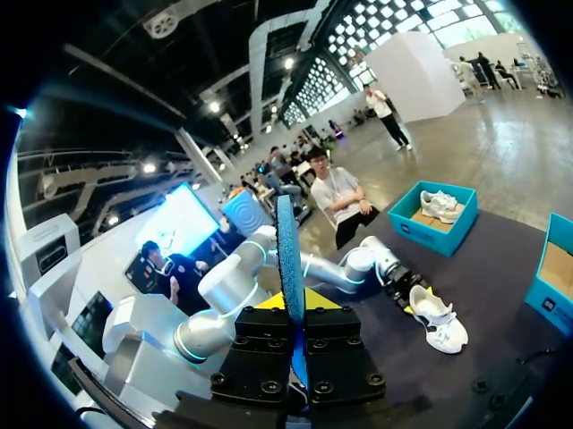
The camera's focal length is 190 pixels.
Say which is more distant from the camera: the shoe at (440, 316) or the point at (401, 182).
the point at (401, 182)
